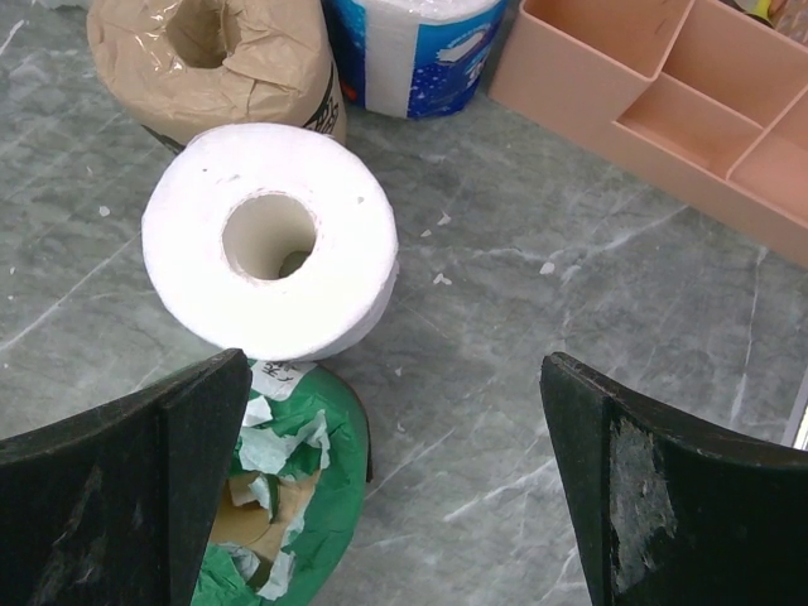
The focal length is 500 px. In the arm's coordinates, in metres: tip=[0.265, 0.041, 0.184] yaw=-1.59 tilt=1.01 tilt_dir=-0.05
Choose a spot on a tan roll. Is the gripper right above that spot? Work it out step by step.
Tan roll: at (192, 66)
Spot straight below the gripper: (397, 358)
Offset right in the image ≈ -0.098 m
Offset up in the image ≈ 0.134 m
Image right, in the arm's axes = (cos(yaw), sin(yaw)) = (cos(-1.59), sin(-1.59)) = (-0.019, -1.000)
Image up, in the arm's axes = (-sin(yaw), cos(yaw)) = (1.000, -0.019)
Move = offset right × image right + offset up × image up = -0.098 × (-0.019, -1.000) + 0.134 × (1.000, -0.019) = (0.136, 0.095) m
New position = tip + move = (0.265, 0.041) + (0.136, 0.095) = (0.401, 0.136) m
Distance to move = √(0.136² + 0.095²) = 0.166 m
Lined up (within 0.02 m)? 0.166 ≥ 0.02, so no
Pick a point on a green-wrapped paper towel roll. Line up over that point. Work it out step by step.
Green-wrapped paper towel roll: at (293, 498)
Spot straight below the gripper: (397, 358)
Offset right in the image ≈ -0.043 m
Offset up in the image ≈ -0.057 m
Image right, in the arm's axes = (cos(yaw), sin(yaw)) = (cos(-1.59), sin(-1.59)) = (-0.019, -1.000)
Image up, in the arm's axes = (-sin(yaw), cos(yaw)) = (1.000, -0.019)
Move = offset right × image right + offset up × image up = -0.043 × (-0.019, -1.000) + (-0.057) × (1.000, -0.019) = (-0.056, 0.044) m
New position = tip + move = (0.265, 0.041) + (-0.056, 0.044) = (0.209, 0.085) m
Distance to move = √((-0.056)² + 0.044²) = 0.071 m
Lined up to begin with (within 0.02 m)? 0.071 ≥ 0.02, so no
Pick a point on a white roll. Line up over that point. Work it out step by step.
White roll: at (256, 195)
Spot straight below the gripper: (397, 358)
Offset right in the image ≈ -0.063 m
Offset up in the image ≈ 0.070 m
Image right, in the arm's axes = (cos(yaw), sin(yaw)) = (cos(-1.59), sin(-1.59)) = (-0.019, -1.000)
Image up, in the arm's axes = (-sin(yaw), cos(yaw)) = (1.000, -0.019)
Move = offset right × image right + offset up × image up = -0.063 × (-0.019, -1.000) + 0.070 × (1.000, -0.019) = (0.071, 0.062) m
New position = tip + move = (0.265, 0.041) + (0.071, 0.062) = (0.336, 0.103) m
Distance to move = √(0.071² + 0.062²) = 0.094 m
Lined up to begin with (within 0.02 m)? 0.094 ≥ 0.02, so no
